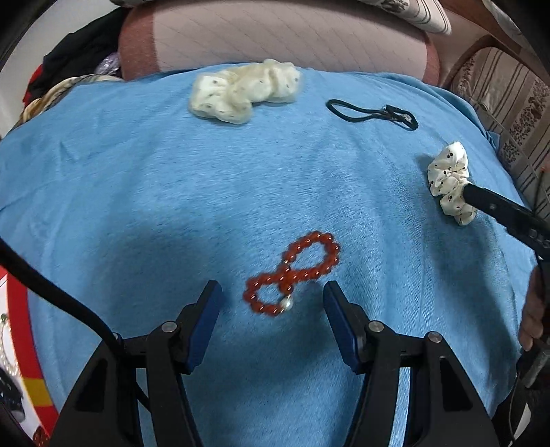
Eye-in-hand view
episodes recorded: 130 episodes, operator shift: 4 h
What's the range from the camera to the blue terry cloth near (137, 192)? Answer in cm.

14.0 centimeters

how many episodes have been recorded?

130 episodes have been recorded.

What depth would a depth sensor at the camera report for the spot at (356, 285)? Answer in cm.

12.6 centimeters

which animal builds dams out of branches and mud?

the beaver

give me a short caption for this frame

Gripper over red beads on blue fabric

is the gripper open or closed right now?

The gripper is open, with a clear gap between its fingers.

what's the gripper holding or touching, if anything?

not holding anything

